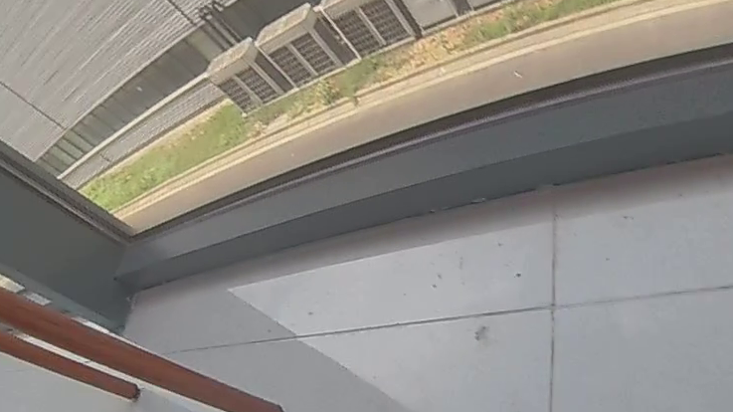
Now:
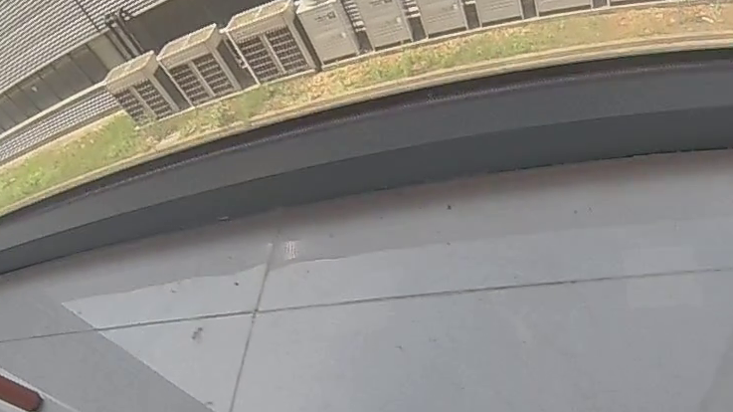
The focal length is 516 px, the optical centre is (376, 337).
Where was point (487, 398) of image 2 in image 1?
out of view
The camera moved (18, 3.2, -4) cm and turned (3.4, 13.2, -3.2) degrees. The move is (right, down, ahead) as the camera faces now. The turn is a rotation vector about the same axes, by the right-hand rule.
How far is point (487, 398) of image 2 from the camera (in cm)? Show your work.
In image 1: out of view, so can't triangulate
Depth by eye ~ 39.4 cm
